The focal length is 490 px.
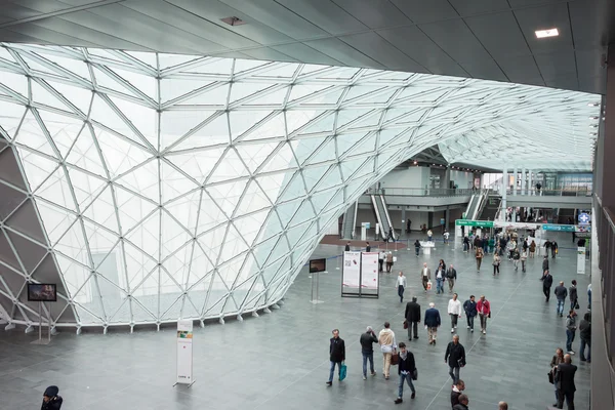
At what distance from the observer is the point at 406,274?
43906mm

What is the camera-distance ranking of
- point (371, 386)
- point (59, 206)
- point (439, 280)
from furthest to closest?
point (439, 280)
point (59, 206)
point (371, 386)

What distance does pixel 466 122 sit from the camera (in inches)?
1533

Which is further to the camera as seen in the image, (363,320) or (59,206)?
(363,320)

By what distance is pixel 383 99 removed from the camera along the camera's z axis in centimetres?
2741

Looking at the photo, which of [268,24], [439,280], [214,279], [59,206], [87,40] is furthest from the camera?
[439,280]

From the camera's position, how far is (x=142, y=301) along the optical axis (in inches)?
1032

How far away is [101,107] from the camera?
20922mm

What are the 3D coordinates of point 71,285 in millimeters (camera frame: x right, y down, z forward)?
(-12312, 4193, 25281)

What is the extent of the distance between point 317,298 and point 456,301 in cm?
1109

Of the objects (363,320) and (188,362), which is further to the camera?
(363,320)

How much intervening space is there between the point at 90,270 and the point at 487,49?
22.4 meters

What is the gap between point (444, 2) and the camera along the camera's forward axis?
6648 millimetres

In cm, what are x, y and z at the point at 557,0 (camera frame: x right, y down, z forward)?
(329, -270, 640)

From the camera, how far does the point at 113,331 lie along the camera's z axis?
25.4 meters

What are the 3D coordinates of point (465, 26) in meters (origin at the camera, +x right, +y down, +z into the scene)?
(2.49, -2.82, 7.64)

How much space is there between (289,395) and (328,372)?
2690 millimetres

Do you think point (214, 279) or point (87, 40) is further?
point (214, 279)

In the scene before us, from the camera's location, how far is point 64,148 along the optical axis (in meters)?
22.3

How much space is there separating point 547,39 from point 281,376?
15.2m

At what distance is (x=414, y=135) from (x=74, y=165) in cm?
2234

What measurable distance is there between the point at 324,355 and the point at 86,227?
13.3 m

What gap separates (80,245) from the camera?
968 inches
